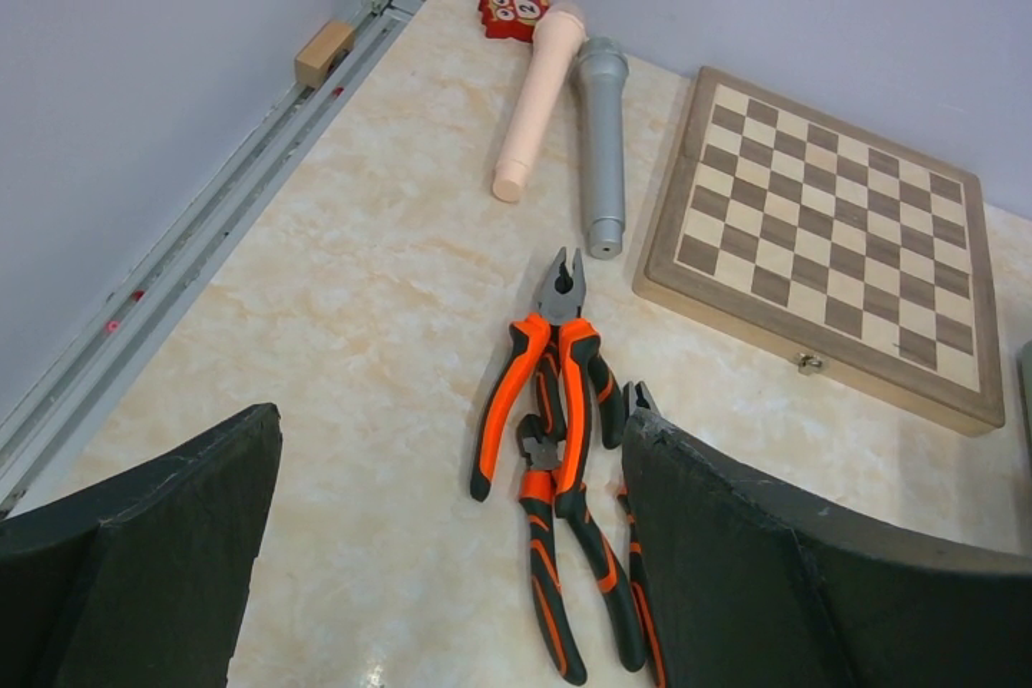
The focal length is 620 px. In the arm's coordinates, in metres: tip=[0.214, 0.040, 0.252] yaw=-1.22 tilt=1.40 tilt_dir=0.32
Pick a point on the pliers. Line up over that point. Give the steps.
Pliers: at (555, 340)
Going straight down, the gripper lands at: (376, 588)
Error right in the picture ~ 0.111 m
Error up in the picture ~ 0.157 m
Picture right, in the arm's axes = (cos(yaw), sin(yaw)) = (cos(-1.22), sin(-1.22)) = (0.344, -0.939)
Picture up, in the arm's axes = (-sin(yaw), cos(yaw)) = (0.939, 0.344)
Move = error right * picture right + error up * picture up = 0.111 * (0.344, -0.939) + 0.157 * (0.939, 0.344) = (0.186, -0.050) m
Target = tip + move = (0.214, 0.040) + (0.186, -0.050) = (0.400, -0.010) m
Length of the move = sqrt(0.186**2 + (-0.050)**2) = 0.193 m
Lined up before moving (within 0.02 m)? 0.193 >= 0.02, so no
